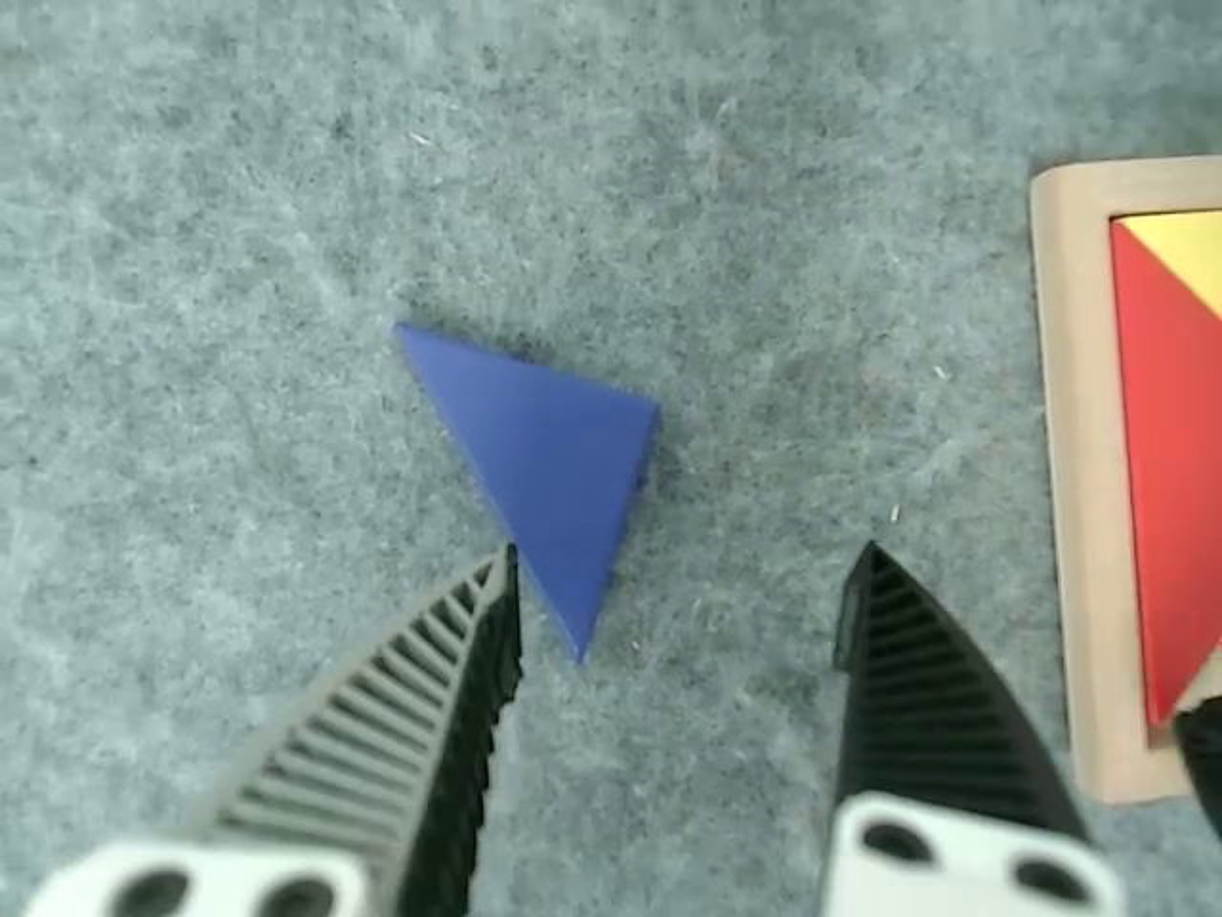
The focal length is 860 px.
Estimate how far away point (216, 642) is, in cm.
15.2
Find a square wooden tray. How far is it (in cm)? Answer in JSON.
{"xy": [1070, 480], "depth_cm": 16.6}
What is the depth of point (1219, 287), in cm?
16.6
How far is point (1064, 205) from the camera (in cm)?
16.4
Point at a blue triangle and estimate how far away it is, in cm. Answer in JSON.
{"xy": [545, 461], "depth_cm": 14.9}
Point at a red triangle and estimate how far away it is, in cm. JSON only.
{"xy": [1169, 440], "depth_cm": 16.4}
